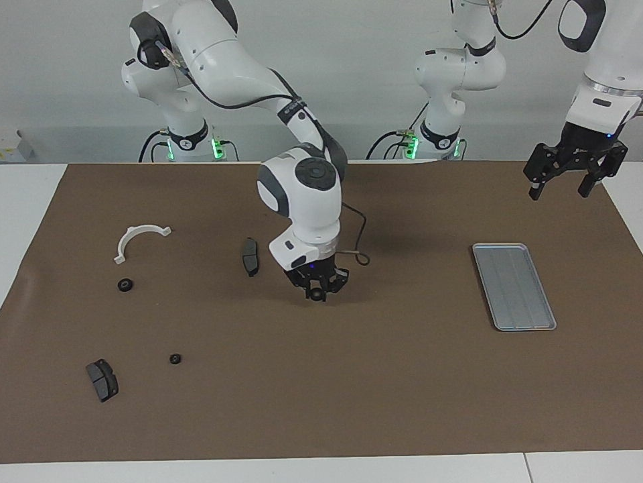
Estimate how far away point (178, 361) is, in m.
0.880
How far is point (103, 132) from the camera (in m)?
1.879
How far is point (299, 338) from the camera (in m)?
0.919
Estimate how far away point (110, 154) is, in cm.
199.3
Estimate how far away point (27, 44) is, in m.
1.544
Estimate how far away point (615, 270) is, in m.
1.042
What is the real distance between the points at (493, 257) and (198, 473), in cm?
82.3
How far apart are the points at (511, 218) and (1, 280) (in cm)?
130.9
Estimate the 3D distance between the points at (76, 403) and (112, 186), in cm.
60.7
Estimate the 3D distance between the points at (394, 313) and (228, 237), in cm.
46.4
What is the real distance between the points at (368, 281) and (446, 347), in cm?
23.3
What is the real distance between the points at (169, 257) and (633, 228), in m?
1.245
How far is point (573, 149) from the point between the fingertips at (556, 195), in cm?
10.5
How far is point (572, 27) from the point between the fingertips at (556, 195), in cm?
26.9
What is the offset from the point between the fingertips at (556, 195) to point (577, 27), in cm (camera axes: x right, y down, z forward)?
-5.5, -22.0, -14.6
